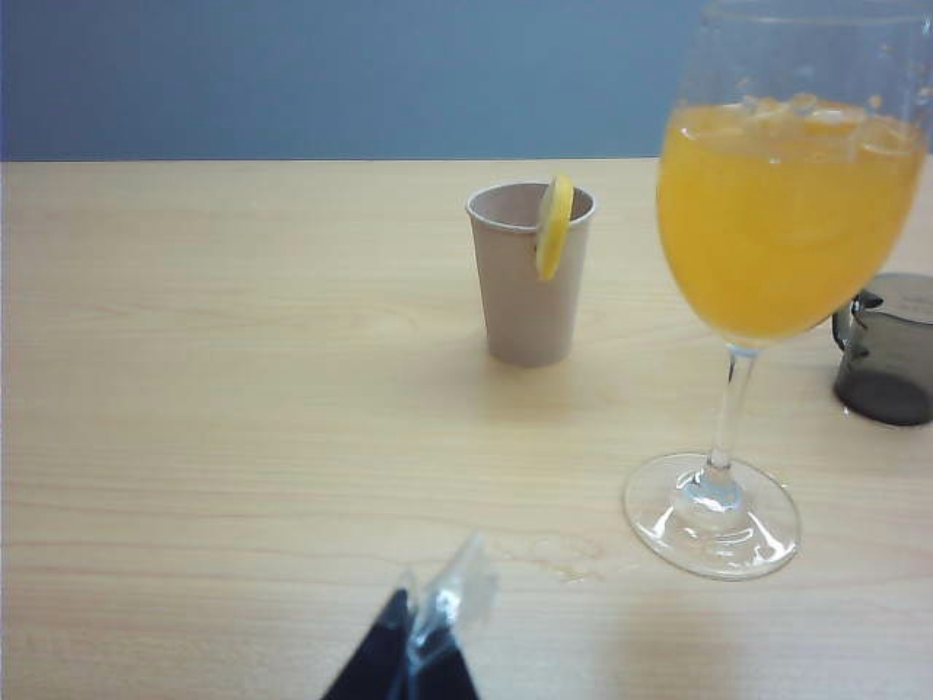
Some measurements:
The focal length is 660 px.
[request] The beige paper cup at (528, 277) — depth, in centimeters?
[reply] The beige paper cup at (528, 277) sits about 35.4 centimeters away.
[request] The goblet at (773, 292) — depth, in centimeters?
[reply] The goblet at (773, 292) sits about 20.2 centimeters away.
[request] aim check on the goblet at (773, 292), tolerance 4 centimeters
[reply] No.
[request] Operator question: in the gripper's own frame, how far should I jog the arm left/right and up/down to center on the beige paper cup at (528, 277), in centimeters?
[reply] The in-plane displacement from the gripper axis to the beige paper cup at (528, 277) amounts to 3.3 centimeters to the right and 5.8 centimeters down.
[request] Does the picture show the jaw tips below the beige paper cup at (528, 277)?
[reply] Yes.
